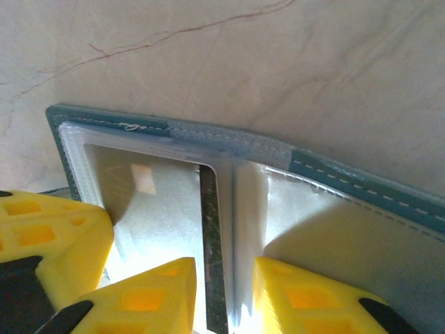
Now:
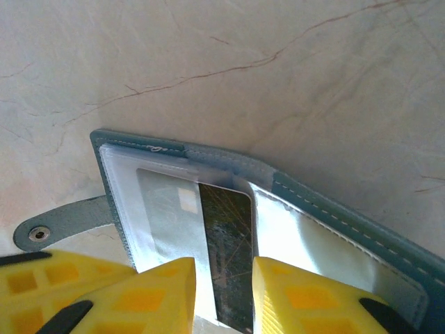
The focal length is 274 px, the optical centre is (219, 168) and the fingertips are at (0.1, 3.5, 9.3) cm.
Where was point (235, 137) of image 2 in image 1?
[234, 110]
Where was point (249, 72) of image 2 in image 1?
[258, 22]
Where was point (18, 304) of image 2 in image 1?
out of view
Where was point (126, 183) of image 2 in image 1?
[94, 170]
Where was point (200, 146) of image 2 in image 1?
[188, 123]
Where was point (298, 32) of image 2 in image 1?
out of view
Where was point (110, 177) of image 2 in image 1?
[73, 164]
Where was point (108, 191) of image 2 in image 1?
[72, 182]
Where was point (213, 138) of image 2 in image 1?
[204, 112]
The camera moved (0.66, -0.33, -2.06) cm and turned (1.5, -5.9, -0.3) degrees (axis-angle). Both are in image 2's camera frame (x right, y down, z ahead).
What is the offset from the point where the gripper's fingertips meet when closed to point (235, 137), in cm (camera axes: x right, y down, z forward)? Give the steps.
In image 1: (234, 110)
Lens distortion: small
Corrected for the turn = (234, 110) rotated by (-1.5, 5.9, 0.3) degrees = (263, 117)
Parallax in x = 263 - 235 = 28 px
Pixels from centre = 263 - 219 = 44 px
Depth = (focal length * move right - pixels from centre * move ahead) / parallax = (274 * 0.66 - 44 * (-2.06)) / 28 = (180.84 - (-90.64)) / 28 = 271.48 / 28 = 9.7 cm
Right of the camera = (x - centre x) * depth / focal length = (235 - 219) * 9.7 / 274 = 0.6 cm
Down from the camera = (y - centre y) * depth / focal length = (137 - 168) * 9.7 / 274 = -1.1 cm
From the fingertips = (right, down, depth) - fingertips = (0.6, -1.1, 9.7) - (0.1, 3.5, 9.3) = (0.5, -4.6, 0.4) cm
Would closing now pinch that exact spot? no
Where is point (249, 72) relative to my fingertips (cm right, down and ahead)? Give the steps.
In image 1: (258, 22)
Lens distortion: small
Corrected for the turn = (258, 22) rotated by (-1.5, 5.9, 0.3) degrees = (287, 29)
Parallax in y = 29 - 72 = -43 px
Pixels from centre = 29 - 168 = -139 px
Depth = (focal length * move down - pixels from centre * move ahead) / parallax = (274 * (-0.33) - (-139) * (-2.06)) / (-43) = (-90.42 - 286.34) / (-43) = -376.76 / (-43) = 8.8 cm
Right of the camera = (x - centre x) * depth / focal length = (249 - 219) * 8.8 / 274 = 1.0 cm
Down from the camera = (y - centre y) * depth / focal length = (72 - 168) * 8.8 / 274 = -3.1 cm
From the fingertips = (right, down, depth) - fingertips = (1.0, -3.1, 8.8) - (0.1, 3.5, 9.3) = (0.9, -6.6, -0.5) cm
Would closing now pinch that exact spot? no
